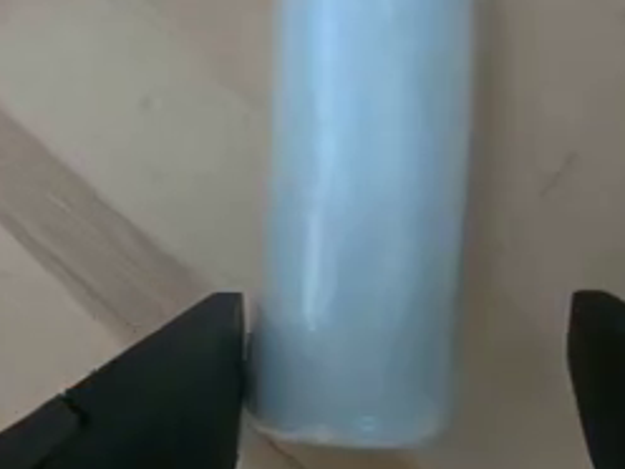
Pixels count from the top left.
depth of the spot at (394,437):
108 millimetres.
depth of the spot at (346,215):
106 millimetres.
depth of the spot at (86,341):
132 millimetres.
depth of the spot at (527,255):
119 millimetres.
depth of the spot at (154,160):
133 millimetres.
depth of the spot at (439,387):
110 millimetres.
